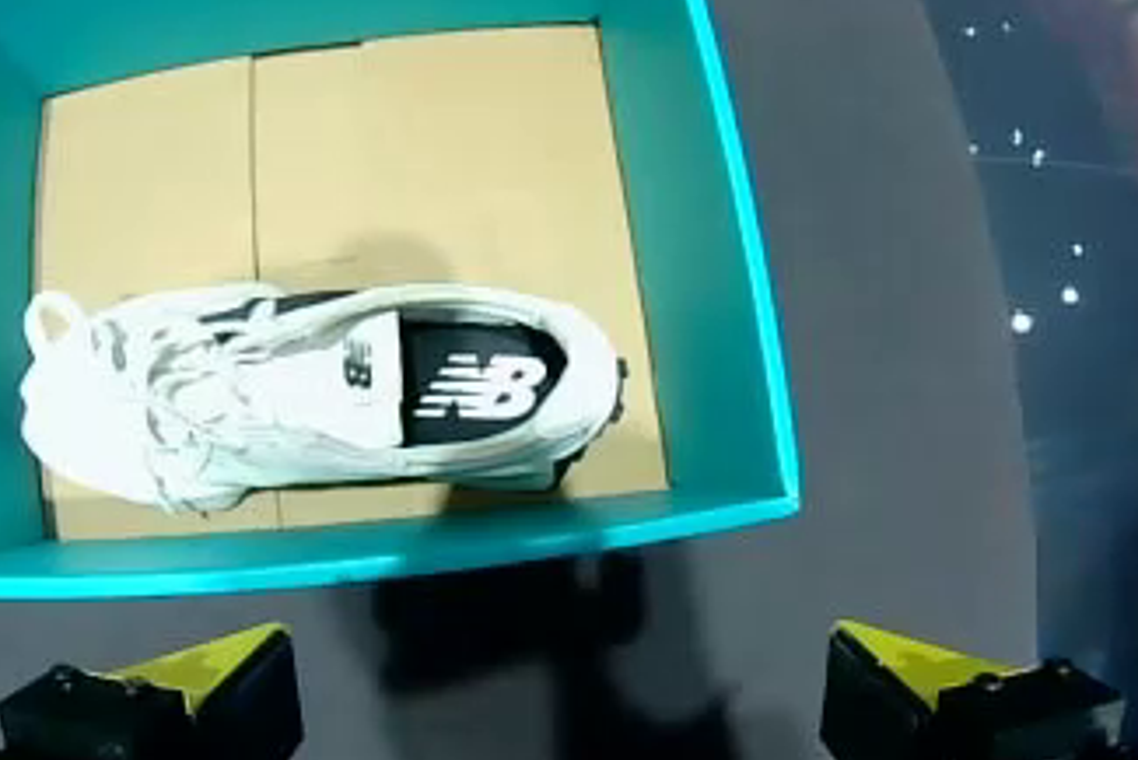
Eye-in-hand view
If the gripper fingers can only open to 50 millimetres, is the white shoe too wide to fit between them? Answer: Yes.
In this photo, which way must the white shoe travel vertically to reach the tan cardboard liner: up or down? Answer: Up.
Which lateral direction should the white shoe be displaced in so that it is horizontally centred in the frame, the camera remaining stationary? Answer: Right.
